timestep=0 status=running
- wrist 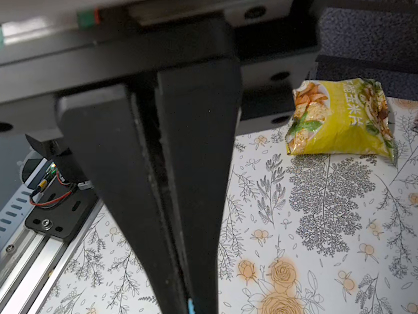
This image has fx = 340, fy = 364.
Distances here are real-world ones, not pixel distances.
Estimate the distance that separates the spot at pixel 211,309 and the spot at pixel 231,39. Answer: 66 millimeters
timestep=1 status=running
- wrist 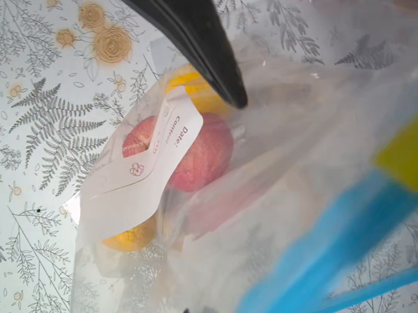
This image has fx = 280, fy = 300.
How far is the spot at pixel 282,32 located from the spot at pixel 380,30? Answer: 108 millimeters
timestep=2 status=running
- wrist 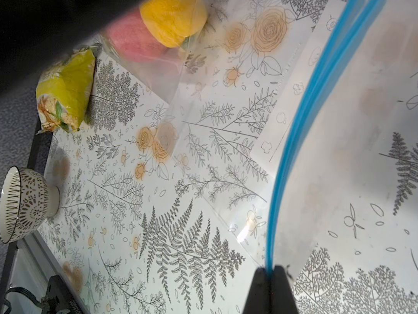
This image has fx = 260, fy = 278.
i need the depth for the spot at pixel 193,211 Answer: 281 millimeters
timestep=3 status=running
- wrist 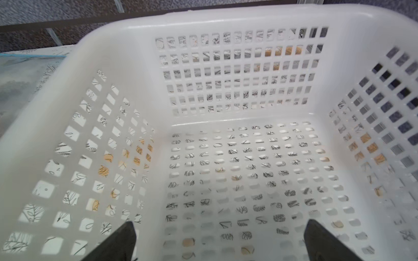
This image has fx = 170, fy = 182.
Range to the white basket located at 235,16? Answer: 168 millimeters
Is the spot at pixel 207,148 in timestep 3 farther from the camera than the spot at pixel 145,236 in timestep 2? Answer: no
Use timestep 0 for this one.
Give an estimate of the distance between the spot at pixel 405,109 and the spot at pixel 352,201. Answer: 182 millimeters
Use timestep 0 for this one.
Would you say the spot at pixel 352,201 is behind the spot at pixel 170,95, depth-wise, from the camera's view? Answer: yes
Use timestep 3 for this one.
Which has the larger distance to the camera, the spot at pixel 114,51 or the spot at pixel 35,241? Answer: the spot at pixel 114,51
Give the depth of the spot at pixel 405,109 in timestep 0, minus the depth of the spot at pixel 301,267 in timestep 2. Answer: 315 millimeters
